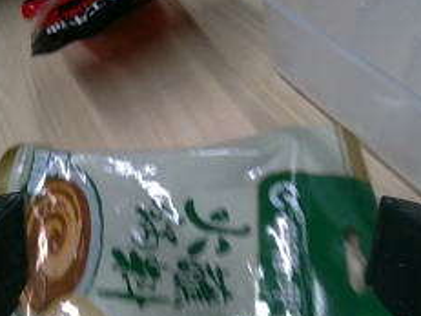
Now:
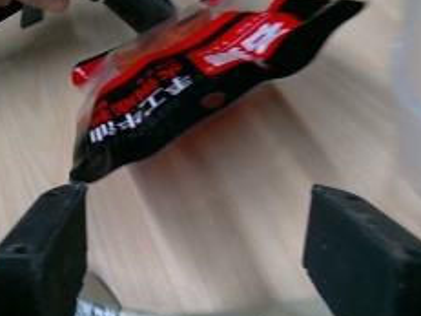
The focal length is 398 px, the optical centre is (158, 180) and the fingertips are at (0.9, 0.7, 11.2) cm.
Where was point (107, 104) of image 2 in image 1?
[59, 12]
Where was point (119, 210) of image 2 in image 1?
[66, 106]
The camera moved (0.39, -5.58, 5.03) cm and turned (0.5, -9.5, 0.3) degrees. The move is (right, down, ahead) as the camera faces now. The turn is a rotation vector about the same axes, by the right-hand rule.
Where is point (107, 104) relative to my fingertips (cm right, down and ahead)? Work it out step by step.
In image 1: (59, 12)
Lens distortion: small
With the camera's turn undone = (59, 12) rotated by (-0.5, 9.5, -0.3) degrees = (126, 21)
Disparity in y = 21 - 104 = -83 px
Pixels from centre = 21 - 180 = -159 px
Depth = (focal length × move down - pixels from centre × move ahead) / disparity = (398 × (-5.58) - (-159) × 5.03) / (-83) = (-2220.84 - (-799.77)) / (-83) = -1421.07 / (-83) = 17.1 cm
Right of the camera = (x - centre x) × depth / focal length = (107 - 158) × 17.1 / 398 = -2.2 cm
Down from the camera = (y - centre y) × depth / focal length = (104 - 180) × 17.1 / 398 = -3.3 cm
From the fingertips = (right, down, depth) - fingertips = (-2.2, -3.3, 17.1) - (0.9, 0.7, 11.2) = (-3.1, -4.0, 5.9) cm
Between the fingers? no
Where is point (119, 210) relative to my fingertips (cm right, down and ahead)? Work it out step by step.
In image 1: (66, 106)
Lens distortion: small
With the camera's turn undone = (66, 106) rotated by (-0.5, 9.5, -0.3) degrees = (133, 112)
Disparity in y = 112 - 210 = -98 px
Pixels from centre = 112 - 180 = -68 px
Depth = (focal length × move down - pixels from centre × move ahead) / disparity = (398 × (-5.58) - (-68) × 5.03) / (-98) = (-2220.84 - (-342.04)) / (-98) = -1878.8 / (-98) = 19.2 cm
Right of the camera = (x - centre x) × depth / focal length = (119 - 158) × 19.2 / 398 = -1.9 cm
Down from the camera = (y - centre y) × depth / focal length = (210 - 180) × 19.2 / 398 = 1.4 cm
From the fingertips = (right, down, depth) - fingertips = (-1.9, 1.4, 19.2) - (0.9, 0.7, 11.2) = (-2.8, 0.7, 8.0) cm
Between the fingers? no
